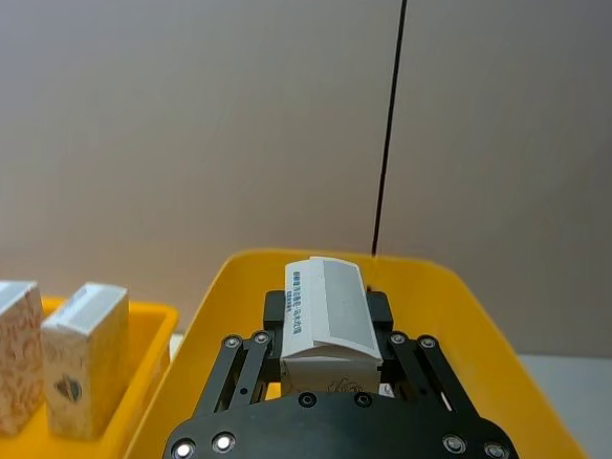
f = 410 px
Give the depth of the point at (x=589, y=271) relative to the camera.
0.419 m.
How much more distant than the point at (x=341, y=436) is the point at (x=65, y=9)?
0.234 m.
Find the distance between the point at (x=476, y=402) and the camera.
0.294 m.
Range to the point at (x=159, y=96)?
0.365 m.
Checking: how far is the point at (x=159, y=96) from the point at (x=422, y=50)?
0.234 m.
